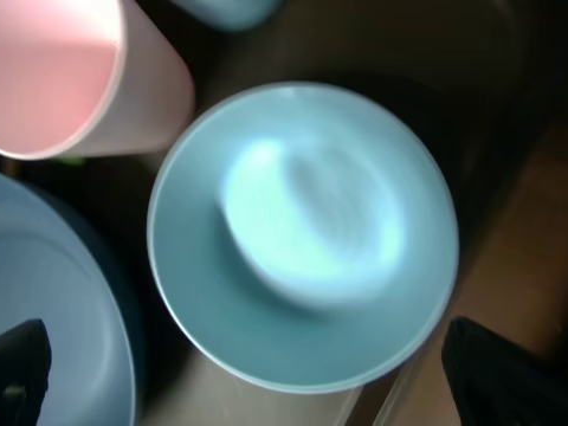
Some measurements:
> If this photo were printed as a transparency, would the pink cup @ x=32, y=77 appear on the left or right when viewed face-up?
left
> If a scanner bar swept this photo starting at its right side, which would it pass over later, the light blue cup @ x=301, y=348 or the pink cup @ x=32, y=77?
the pink cup
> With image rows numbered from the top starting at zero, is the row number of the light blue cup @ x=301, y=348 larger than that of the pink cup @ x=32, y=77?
yes
